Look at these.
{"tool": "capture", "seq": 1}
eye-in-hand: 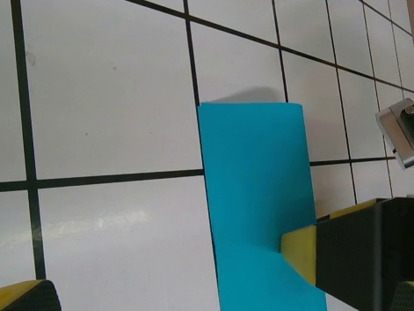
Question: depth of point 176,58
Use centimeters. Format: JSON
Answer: {"value_cm": 21.6}

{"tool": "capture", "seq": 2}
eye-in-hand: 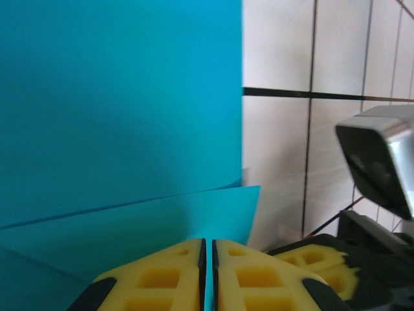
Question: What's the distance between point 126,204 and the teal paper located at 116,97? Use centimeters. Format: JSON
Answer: {"value_cm": 3.5}

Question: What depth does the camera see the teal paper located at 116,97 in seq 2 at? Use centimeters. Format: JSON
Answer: {"value_cm": 7.8}

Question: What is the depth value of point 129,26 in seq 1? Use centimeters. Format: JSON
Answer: {"value_cm": 19.7}

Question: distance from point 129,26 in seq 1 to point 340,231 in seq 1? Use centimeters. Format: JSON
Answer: {"value_cm": 16.4}

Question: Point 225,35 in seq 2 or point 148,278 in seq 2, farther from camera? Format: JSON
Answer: {"value": "point 225,35 in seq 2"}

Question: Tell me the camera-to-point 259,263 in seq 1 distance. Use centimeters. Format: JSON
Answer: {"value_cm": 23.3}

